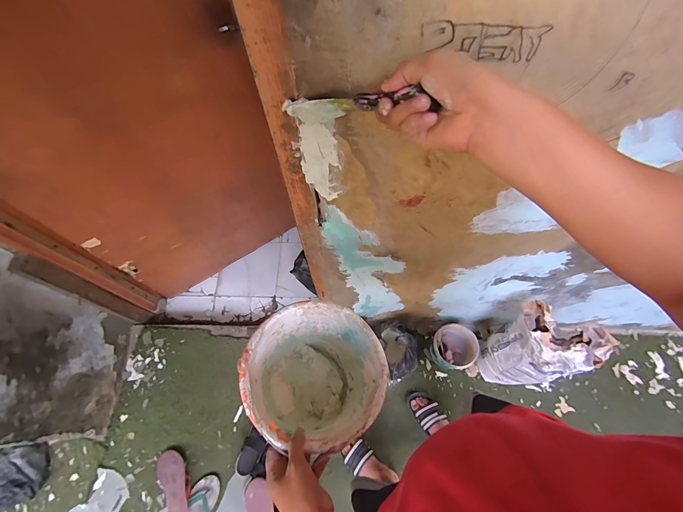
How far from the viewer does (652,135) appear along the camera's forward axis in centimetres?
44.7

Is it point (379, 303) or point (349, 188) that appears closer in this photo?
point (349, 188)

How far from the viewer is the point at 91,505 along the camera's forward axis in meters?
1.213

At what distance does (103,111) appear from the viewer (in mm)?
884

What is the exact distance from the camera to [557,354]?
3.034 ft

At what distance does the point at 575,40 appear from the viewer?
340 mm

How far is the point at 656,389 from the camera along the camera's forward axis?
128.3 cm

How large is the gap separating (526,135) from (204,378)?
4.826 feet

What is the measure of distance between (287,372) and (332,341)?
11.6 centimetres

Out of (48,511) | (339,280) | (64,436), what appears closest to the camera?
(339,280)

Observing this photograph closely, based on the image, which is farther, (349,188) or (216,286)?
(216,286)

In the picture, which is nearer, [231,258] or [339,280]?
[339,280]

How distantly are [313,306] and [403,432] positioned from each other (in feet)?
3.043

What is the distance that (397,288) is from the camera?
1062 millimetres

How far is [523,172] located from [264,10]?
29.8cm

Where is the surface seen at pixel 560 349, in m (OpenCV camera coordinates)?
(0.621, 0.265, 0.907)

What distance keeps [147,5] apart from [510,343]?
1.433 m

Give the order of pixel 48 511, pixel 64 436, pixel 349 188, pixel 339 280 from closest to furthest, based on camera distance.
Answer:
pixel 349 188
pixel 339 280
pixel 64 436
pixel 48 511

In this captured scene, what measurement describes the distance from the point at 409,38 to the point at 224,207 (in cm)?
115.6

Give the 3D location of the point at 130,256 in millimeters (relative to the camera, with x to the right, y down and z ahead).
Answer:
(-804, 4, 1221)

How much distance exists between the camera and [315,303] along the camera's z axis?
605 mm

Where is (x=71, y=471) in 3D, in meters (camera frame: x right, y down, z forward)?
(-1.053, 0.845, 1.250)

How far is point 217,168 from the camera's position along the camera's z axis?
1.195 meters
